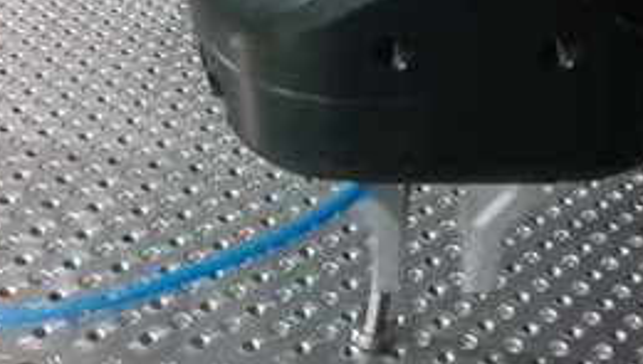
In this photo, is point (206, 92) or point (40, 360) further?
point (206, 92)

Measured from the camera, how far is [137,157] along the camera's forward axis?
402 millimetres

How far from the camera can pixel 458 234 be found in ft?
1.23

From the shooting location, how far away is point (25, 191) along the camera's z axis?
1.217 feet

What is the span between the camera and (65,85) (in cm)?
45.6

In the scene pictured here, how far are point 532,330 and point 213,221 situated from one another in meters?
0.16

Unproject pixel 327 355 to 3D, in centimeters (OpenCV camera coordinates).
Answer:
(0.2, 7.0, 30.2)

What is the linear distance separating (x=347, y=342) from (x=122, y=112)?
209mm

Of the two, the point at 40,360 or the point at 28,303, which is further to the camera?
the point at 28,303

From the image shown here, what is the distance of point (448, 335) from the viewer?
0.32m

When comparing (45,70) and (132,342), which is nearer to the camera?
(132,342)

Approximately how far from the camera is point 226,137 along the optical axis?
42.8 cm

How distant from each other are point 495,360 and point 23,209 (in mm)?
226

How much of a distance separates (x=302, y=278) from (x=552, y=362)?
115mm

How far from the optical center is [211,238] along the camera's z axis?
354 mm

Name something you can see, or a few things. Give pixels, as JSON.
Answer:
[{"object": "blue cable", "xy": [117, 290]}]

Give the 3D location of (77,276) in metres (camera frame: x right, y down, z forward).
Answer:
(-0.103, 0.040, 0.327)

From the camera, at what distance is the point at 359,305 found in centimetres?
32.6
